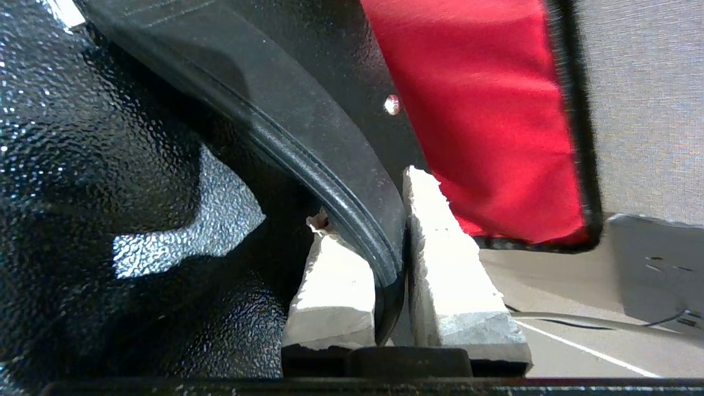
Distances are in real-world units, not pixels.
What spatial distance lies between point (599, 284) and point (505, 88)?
8.74 inches

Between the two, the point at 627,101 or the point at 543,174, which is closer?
the point at 627,101

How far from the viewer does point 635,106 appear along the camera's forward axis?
0.166 meters

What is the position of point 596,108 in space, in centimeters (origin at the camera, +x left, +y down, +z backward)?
(-12.2, -4.6, -17.7)

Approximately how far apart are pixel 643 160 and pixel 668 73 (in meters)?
0.057

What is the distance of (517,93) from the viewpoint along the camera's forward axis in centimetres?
19.6

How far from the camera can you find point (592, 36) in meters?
0.150

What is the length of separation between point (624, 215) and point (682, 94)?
101mm

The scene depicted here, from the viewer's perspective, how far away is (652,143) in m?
0.176

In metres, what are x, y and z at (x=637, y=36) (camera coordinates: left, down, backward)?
(-0.114, -0.066, -0.141)

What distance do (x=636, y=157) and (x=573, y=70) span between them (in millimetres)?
63

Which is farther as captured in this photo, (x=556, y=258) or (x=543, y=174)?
(x=556, y=258)

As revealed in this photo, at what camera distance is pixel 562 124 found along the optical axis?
19.6 centimetres

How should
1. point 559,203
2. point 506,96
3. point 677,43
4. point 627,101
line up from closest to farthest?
point 677,43
point 627,101
point 506,96
point 559,203

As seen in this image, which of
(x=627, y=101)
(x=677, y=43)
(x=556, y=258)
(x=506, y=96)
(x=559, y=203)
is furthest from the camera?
(x=556, y=258)

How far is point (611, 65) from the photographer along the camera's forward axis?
156mm

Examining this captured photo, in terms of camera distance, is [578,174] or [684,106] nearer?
[684,106]

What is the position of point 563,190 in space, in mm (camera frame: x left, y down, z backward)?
(-141, -7, -237)

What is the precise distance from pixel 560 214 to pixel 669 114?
4.27 inches

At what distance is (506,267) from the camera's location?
1.258 feet

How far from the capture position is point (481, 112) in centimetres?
21.6

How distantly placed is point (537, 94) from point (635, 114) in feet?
0.148

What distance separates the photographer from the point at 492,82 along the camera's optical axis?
19.8 cm
